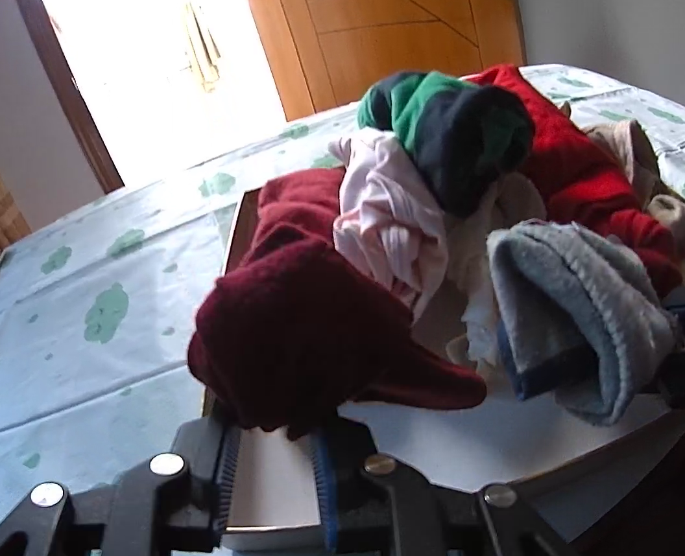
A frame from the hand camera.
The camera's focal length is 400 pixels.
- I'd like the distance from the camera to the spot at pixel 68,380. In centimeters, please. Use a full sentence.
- The distance between the lens and the spot at pixel 68,380 is 21.4 cm.
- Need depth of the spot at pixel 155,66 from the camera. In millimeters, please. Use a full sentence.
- Relative to the camera, the spot at pixel 155,66 sits at a depth of 2132 mm.
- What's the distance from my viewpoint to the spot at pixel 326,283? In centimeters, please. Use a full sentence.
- The distance between the lens and the spot at pixel 326,283 is 8.9 cm.
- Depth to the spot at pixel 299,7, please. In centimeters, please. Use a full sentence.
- The camera sees the spot at pixel 299,7 at a depth of 115.2 cm.
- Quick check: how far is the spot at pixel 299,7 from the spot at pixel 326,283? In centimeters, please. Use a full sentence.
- Measured in 3D, the distance from the spot at pixel 299,7 to the spot at pixel 326,283 is 143.1 cm.
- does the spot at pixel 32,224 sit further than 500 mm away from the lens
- Yes.
